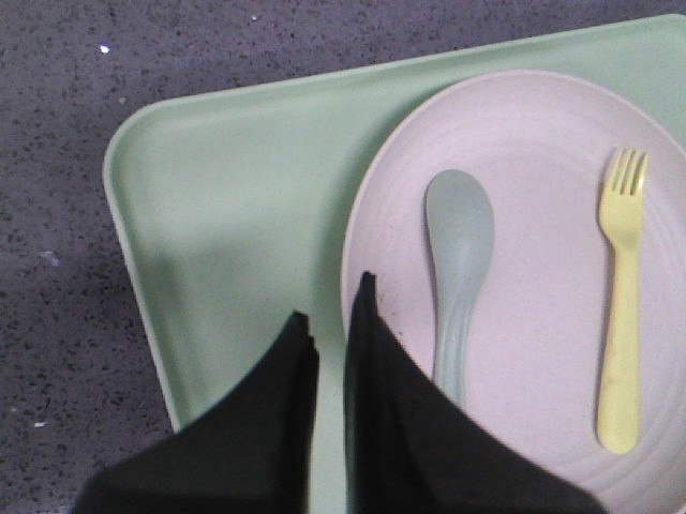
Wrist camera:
I'm trying to figure out how much farther back point (661,130) is than point (388,442). Any idea, in millimeters? Roughly is fine. Reply in plain English.

The camera's distance to point (661,130) is greater than its distance to point (388,442) by 207 mm.

Distance of point (426,58) from the lens, in millimeters? Roughly is fine. Reply in plain English.

The range from the camera to point (426,58) is 270 mm.

Please tell me the depth of point (16,287) as seen from the camera. I need it in millimeters. Roughly is fine. Reply in plain English.

In camera coordinates, point (16,287) has a depth of 211 mm.

Say whether point (18,110) is located less than 100 mm from the camera that shot this. (Y/N)

N.

What is the Euclidean distance between point (388,442) and point (281,130), in millimeters? Roughly is fine. Reply in plain English.

The actual distance between point (388,442) and point (281,130) is close to 195 mm.

